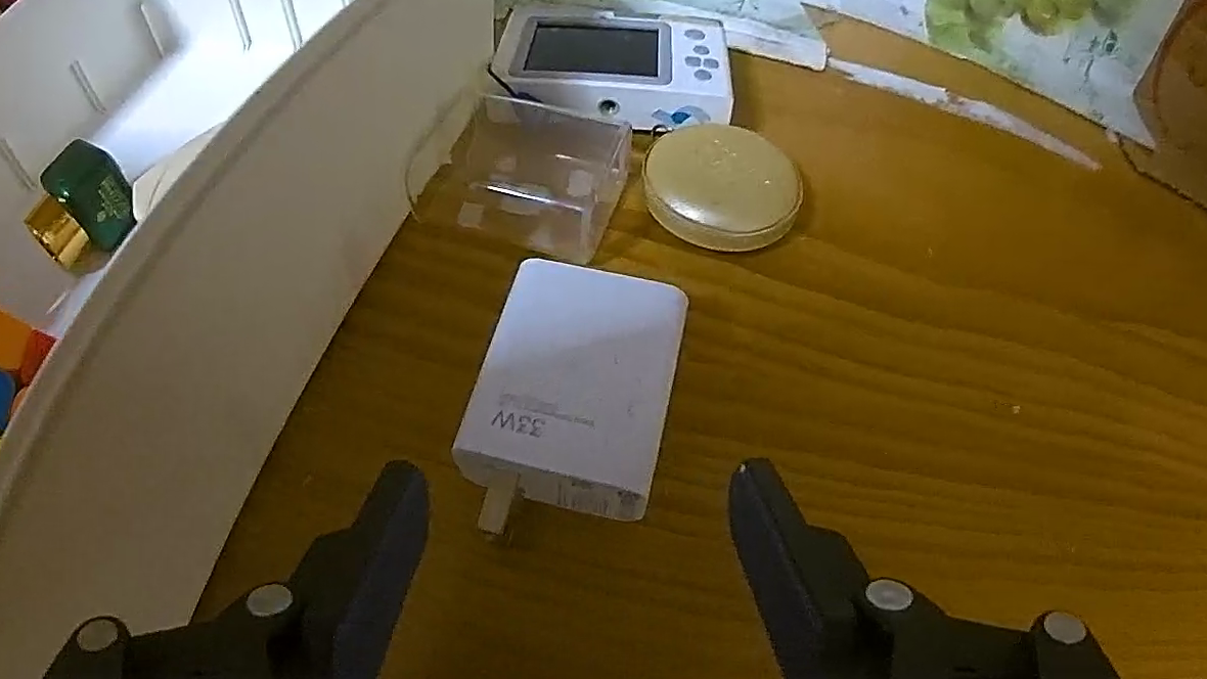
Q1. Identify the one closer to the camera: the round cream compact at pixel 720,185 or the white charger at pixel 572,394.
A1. It looks like the white charger is nearer.

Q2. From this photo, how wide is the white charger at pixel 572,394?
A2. 4.7 cm or so.

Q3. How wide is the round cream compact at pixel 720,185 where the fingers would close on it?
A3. Around 5.5 cm, I'd say.

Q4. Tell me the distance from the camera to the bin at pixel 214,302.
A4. Looks like 12.1 cm.

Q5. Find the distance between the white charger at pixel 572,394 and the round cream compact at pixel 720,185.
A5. ~9.2 cm

